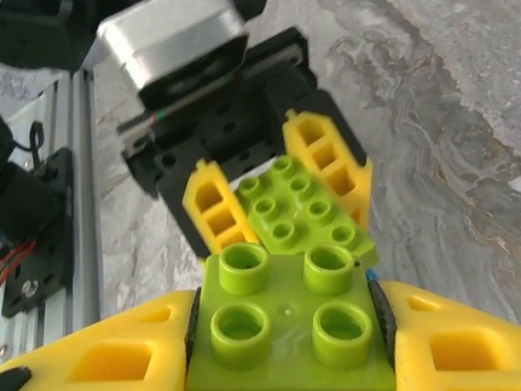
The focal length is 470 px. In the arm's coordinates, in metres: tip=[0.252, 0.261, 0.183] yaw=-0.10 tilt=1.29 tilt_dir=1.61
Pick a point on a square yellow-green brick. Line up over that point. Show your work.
Square yellow-green brick: at (291, 328)
Going straight down, the gripper lands at: (286, 312)
Offset right in the picture ≈ 0.007 m
Offset up in the picture ≈ -0.009 m
Picture right, in the arm's axes = (cos(yaw), sin(yaw)) = (cos(-0.10), sin(-0.10)) = (0.995, -0.100)
Picture up, in the arm's axes = (-sin(yaw), cos(yaw)) = (0.100, 0.995)
Move = offset right × picture right + offset up × picture up = 0.007 × (0.995, -0.100) + (-0.009) × (0.100, 0.995) = (0.006, -0.010) m
Goal = tip + move = (0.252, 0.261) + (0.006, -0.010) = (0.258, 0.251) m
Length of the move = √(0.006² + (-0.010)²) = 0.012 m
Lined up to begin with (within 0.02 m)? 0.012 < 0.02, so yes
